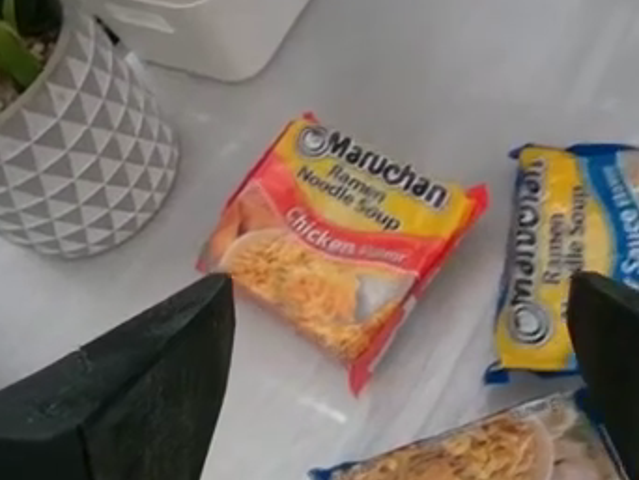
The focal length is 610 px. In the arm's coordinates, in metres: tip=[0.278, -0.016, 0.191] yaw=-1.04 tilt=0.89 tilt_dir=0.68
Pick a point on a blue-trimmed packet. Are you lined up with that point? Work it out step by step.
Blue-trimmed packet: at (482, 477)
Going straight down, the gripper lands at: (455, 448)
Error right in the picture ≈ 0.010 m
Error up in the picture ≈ -0.012 m
Picture right, in the arm's axes = (cos(yaw), sin(yaw)) = (cos(-1.04), sin(-1.04)) = (0.506, -0.862)
Picture up, in the arm's axes = (-sin(yaw), cos(yaw)) = (0.862, 0.506)
Move = error right * picture right + error up * picture up = 0.010 * (0.506, -0.862) + (-0.012) * (0.862, 0.506) = (-0.005, -0.015) m
Target = tip + move = (0.278, -0.016) + (-0.005, -0.015) = (0.273, -0.031) m
Length of the move = sqrt((-0.005)^2 + (-0.015)^2) = 0.016 m
Lined up (within 0.02 m)? 0.016 < 0.02, so yes
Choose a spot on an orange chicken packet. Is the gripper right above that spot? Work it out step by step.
Orange chicken packet: at (342, 243)
Going straight down, the gripper lands at: (455, 448)
Error right in the picture ≈ -0.050 m
Error up in the picture ≈ 0.102 m
Picture right, in the arm's axes = (cos(yaw), sin(yaw)) = (cos(-1.04), sin(-1.04)) = (0.506, -0.862)
Picture up, in the arm's axes = (-sin(yaw), cos(yaw)) = (0.862, 0.506)
Move = error right * picture right + error up * picture up = -0.050 * (0.506, -0.862) + 0.102 * (0.862, 0.506) = (0.063, 0.095) m
Target = tip + move = (0.278, -0.016) + (0.063, 0.095) = (0.341, 0.079) m
Length of the move = sqrt(0.063^2 + 0.095^2) = 0.114 m
Lined up (within 0.02 m)? 0.114 >= 0.02, so no
